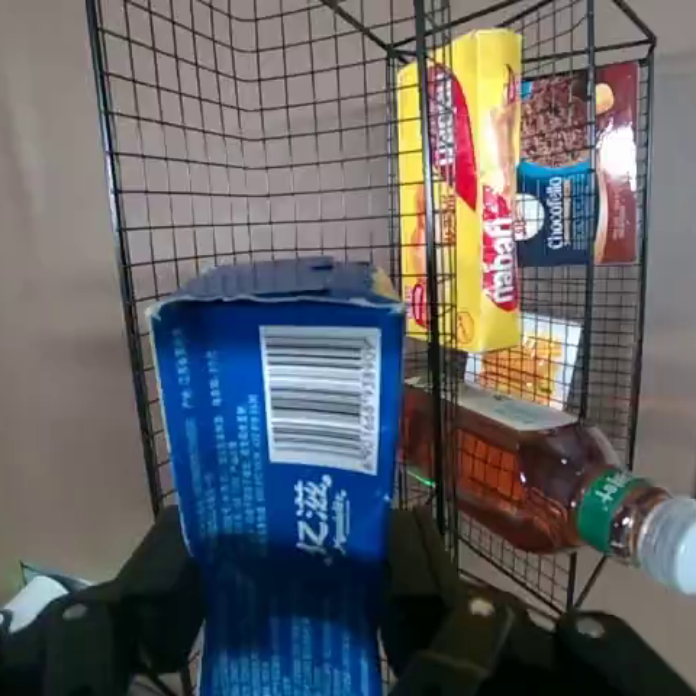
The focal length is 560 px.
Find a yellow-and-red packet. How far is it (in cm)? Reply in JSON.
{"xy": [471, 76], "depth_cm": 33.8}
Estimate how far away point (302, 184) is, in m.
0.64
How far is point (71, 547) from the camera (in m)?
0.96
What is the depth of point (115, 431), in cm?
85.3
